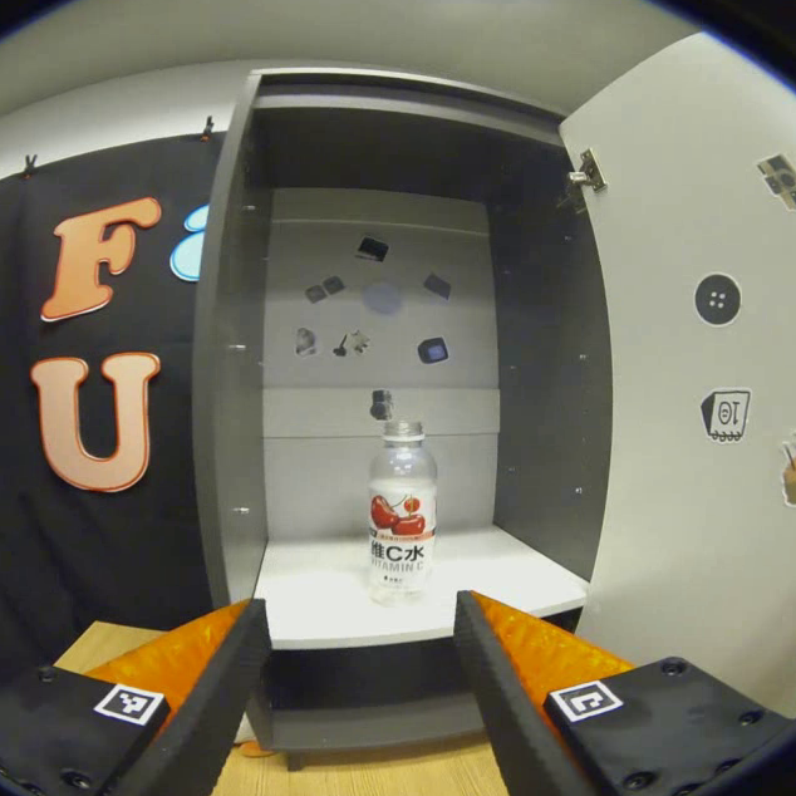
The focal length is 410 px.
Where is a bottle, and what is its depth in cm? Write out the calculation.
Location: (402, 517)
Edge pixels: (369, 512), (436, 512)
Size in pixels = 436 − 369 = 67 px
Real size ≈ 6.1 cm
Depth = focal length × real size ÷ size in pixels = 410 × 6.1 ÷ 67 = 37.3 cm
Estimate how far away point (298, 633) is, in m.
0.318
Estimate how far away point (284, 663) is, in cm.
51.6
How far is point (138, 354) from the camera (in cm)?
72.2
